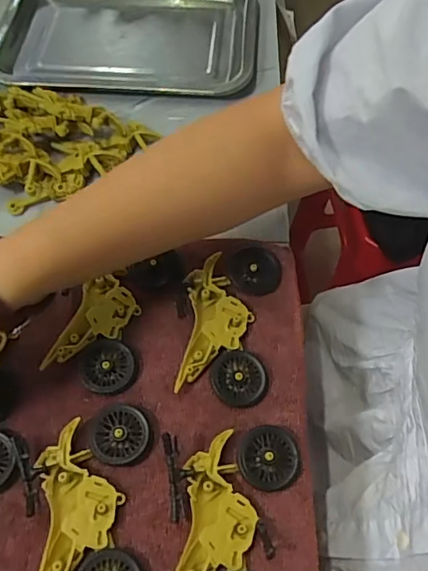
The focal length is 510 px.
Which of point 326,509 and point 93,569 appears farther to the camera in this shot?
point 326,509

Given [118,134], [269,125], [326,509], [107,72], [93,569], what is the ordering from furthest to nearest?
[107,72]
[118,134]
[326,509]
[269,125]
[93,569]

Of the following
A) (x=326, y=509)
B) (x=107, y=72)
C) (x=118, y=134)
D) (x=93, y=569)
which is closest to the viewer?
(x=93, y=569)

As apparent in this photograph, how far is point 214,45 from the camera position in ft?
1.708

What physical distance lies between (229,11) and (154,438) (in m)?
0.461

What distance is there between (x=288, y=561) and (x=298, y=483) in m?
0.043

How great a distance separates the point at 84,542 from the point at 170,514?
50mm

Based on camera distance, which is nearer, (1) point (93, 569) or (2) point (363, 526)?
(1) point (93, 569)

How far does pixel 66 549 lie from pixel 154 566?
0.169 feet

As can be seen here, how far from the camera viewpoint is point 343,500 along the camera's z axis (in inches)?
14.90

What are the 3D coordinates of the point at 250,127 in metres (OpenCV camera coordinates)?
(0.023, -0.097, 0.317)

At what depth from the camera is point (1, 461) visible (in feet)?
1.024

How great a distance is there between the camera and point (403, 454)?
332 mm

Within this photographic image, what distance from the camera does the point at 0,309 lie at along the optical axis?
0.274 metres

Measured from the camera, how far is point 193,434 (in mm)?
326

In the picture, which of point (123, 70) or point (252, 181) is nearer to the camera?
point (252, 181)

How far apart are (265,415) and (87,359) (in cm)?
12.5

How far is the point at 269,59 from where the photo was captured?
521 mm

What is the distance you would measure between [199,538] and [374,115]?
249mm

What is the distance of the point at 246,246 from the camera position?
1.279ft

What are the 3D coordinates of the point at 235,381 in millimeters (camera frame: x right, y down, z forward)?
(15, 64, 338)

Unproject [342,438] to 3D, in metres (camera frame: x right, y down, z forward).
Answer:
(0.105, 0.126, 0.414)

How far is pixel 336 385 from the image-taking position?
0.469 meters
